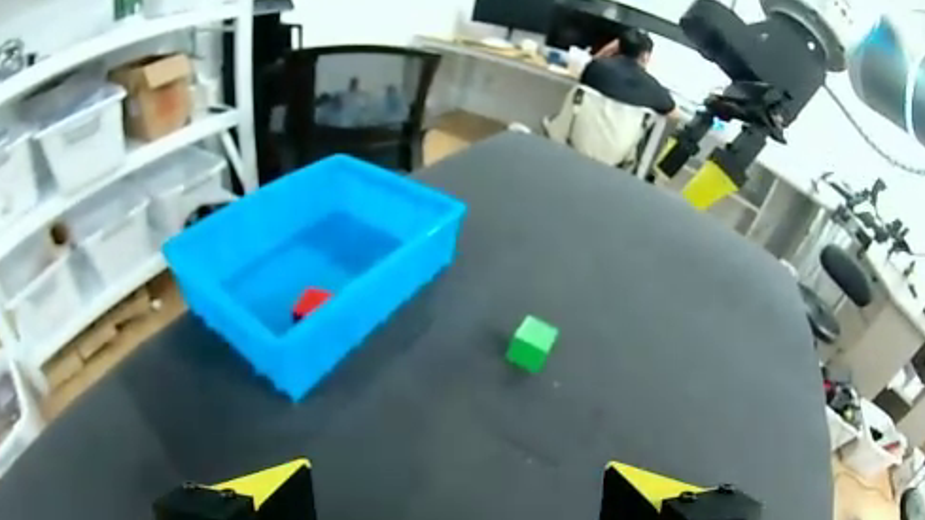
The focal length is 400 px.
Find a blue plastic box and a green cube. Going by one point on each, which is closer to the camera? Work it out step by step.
Blue plastic box: pixel (350, 227), depth: about 42.2 cm
Green cube: pixel (536, 339), depth: about 31.7 cm
Depths: 31.7 < 42.2
Closer: green cube
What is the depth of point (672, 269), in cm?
50.1
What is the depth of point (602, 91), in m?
1.68
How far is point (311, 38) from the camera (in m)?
1.68
